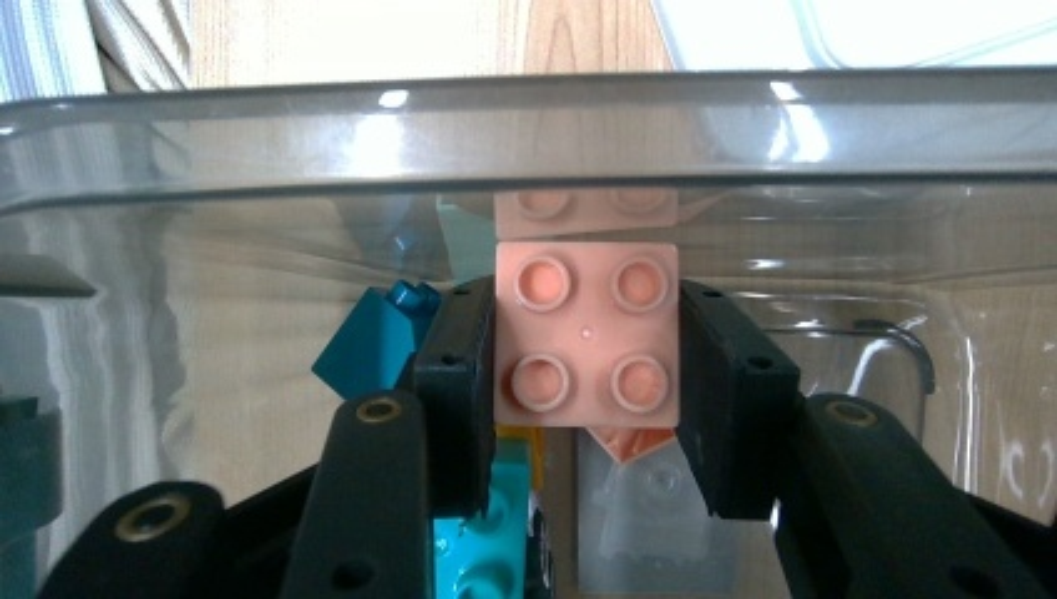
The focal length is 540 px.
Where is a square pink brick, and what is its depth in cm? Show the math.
Position in the image: (584, 293)
Endpoints: (585, 424), (588, 242)
Size in the image = sqrt((588 - 585)^2 + (424 - 242)^2) = 182 px
Actual size: about 3.4 cm
Distance from the camera = focal length * actual size / size in the image = 540 * 3.4 / 182 = 10.1 cm
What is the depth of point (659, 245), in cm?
10.3
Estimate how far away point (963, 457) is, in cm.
17.4
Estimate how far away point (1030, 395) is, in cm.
17.3
